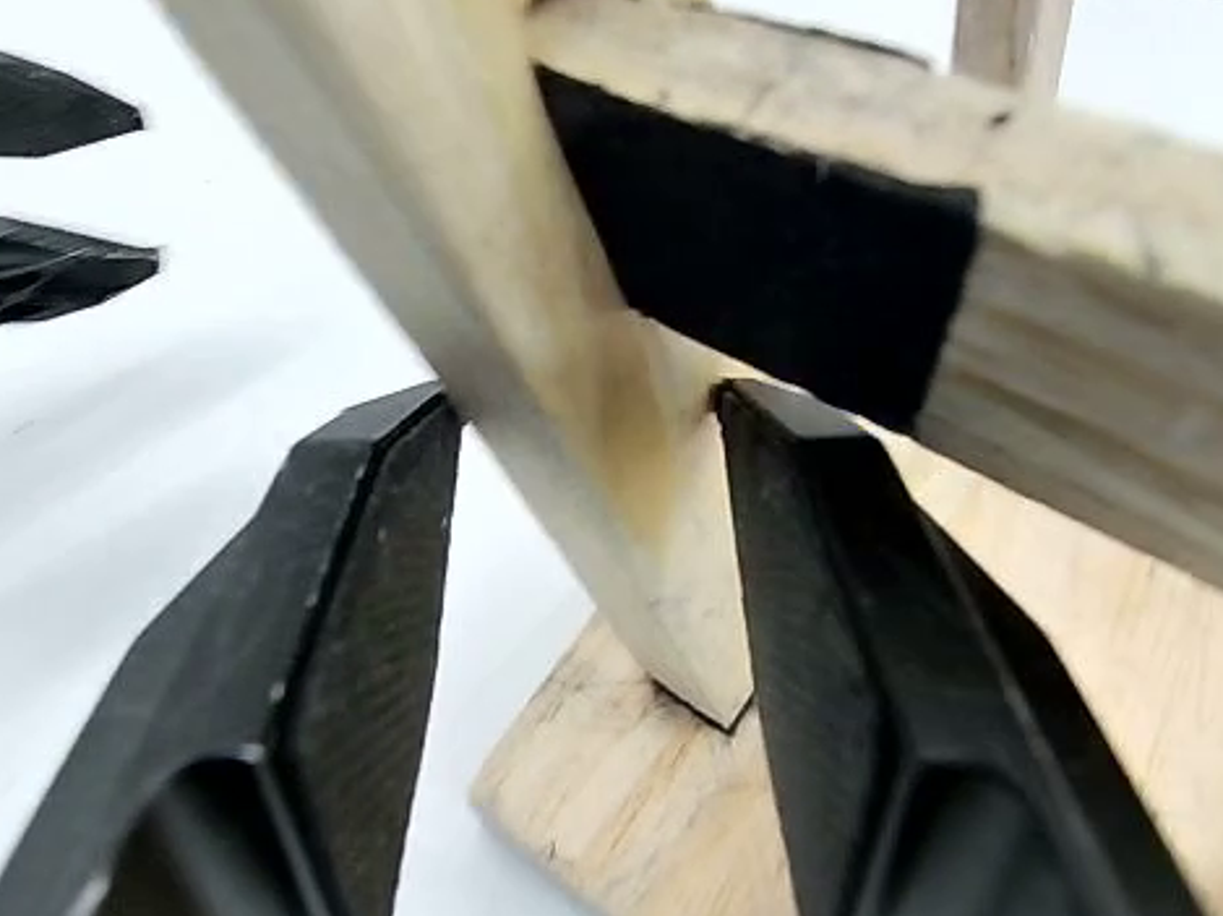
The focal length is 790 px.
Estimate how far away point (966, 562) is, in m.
0.06
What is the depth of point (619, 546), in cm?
9.8
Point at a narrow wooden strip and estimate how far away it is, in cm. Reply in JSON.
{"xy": [1195, 343], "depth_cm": 4.7}
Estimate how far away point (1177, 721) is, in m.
0.14
